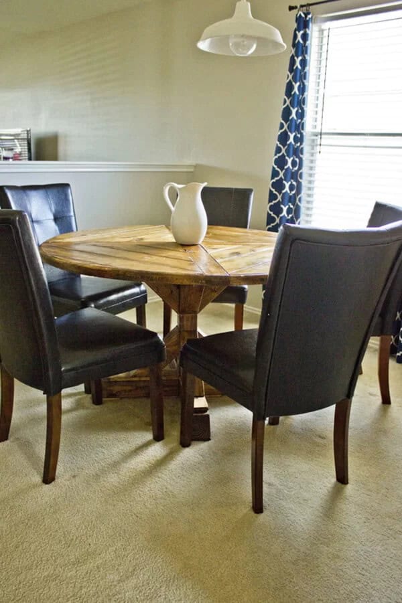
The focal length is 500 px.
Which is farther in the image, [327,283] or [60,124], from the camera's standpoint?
[60,124]

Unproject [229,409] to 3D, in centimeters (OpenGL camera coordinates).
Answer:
(13, -50, -231)

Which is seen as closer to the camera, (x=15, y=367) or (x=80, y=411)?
(x=15, y=367)

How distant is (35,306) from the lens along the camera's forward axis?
5.03ft

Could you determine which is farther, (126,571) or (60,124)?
(60,124)

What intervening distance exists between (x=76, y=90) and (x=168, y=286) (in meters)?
3.65

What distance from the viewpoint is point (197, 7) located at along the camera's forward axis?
3715 mm

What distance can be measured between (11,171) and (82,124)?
2.23 meters

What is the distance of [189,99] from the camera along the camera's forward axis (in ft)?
12.8

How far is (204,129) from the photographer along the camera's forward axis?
3.85m

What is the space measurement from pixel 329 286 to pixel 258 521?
779 millimetres

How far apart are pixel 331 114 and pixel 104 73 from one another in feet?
7.79

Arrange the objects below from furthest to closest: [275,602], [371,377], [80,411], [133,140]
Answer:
1. [133,140]
2. [371,377]
3. [80,411]
4. [275,602]

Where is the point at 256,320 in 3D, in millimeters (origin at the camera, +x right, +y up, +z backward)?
(395, -134, -3605)

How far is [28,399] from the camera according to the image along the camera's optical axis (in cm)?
232

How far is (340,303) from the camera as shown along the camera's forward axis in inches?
56.6

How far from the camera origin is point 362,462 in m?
1.92

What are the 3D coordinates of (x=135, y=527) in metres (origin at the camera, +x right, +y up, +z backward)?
(-0.20, -0.69, -1.54)

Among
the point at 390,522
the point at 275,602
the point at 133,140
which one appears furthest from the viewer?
the point at 133,140

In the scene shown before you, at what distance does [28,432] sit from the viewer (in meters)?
2.05

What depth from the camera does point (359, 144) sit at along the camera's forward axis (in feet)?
9.95

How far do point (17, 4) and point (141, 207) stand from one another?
7.70 feet

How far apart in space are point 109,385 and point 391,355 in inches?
66.2
